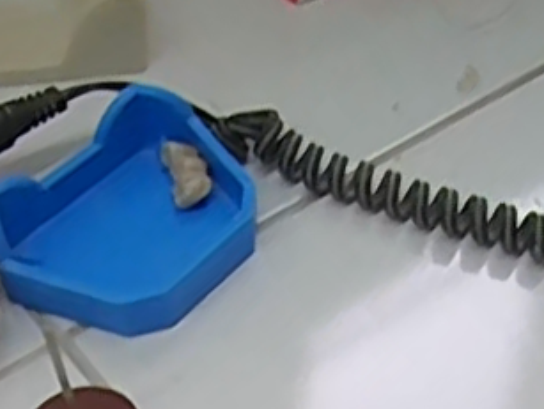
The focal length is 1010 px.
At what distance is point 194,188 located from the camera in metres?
0.32

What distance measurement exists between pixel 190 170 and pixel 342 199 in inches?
1.95

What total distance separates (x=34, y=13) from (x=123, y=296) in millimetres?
149

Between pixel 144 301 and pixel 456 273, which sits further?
pixel 456 273

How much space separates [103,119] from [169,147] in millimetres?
22

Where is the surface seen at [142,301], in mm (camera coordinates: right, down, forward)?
(-36, 28, 288)

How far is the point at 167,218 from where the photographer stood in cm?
32.2

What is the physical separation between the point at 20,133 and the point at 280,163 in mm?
82

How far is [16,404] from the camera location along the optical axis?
0.28 metres

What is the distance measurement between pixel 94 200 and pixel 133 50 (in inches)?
2.79

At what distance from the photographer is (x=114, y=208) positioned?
328 mm

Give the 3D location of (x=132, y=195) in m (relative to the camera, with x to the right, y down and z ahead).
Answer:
(-0.045, -0.003, 0.332)

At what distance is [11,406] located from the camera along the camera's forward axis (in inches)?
10.97

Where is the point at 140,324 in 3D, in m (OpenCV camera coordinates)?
(-0.037, 0.035, 0.293)

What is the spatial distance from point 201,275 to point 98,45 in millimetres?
111

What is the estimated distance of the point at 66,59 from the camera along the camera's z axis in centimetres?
37.0

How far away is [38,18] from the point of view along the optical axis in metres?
0.39

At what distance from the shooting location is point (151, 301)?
11.35 inches

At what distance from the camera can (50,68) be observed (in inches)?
14.64

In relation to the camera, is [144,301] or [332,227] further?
[332,227]
